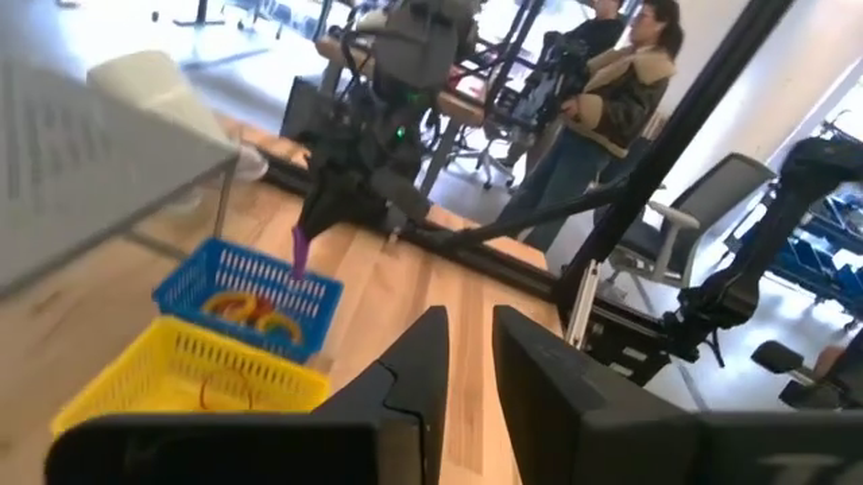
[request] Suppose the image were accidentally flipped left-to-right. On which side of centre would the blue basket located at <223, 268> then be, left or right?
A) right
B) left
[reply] A
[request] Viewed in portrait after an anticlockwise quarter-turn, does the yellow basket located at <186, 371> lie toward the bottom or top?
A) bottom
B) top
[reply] A
